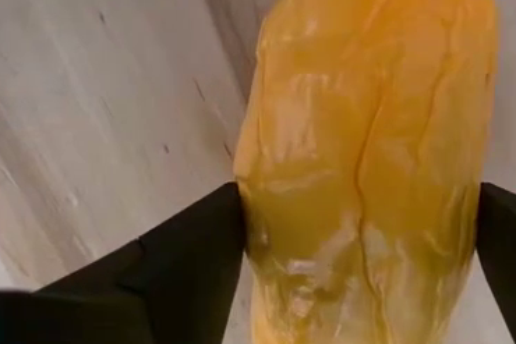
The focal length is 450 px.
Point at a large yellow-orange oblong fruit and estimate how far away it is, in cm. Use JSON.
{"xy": [364, 137], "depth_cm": 8.3}
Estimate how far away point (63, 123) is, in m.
0.134
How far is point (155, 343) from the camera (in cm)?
6.2
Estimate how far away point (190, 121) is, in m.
0.133
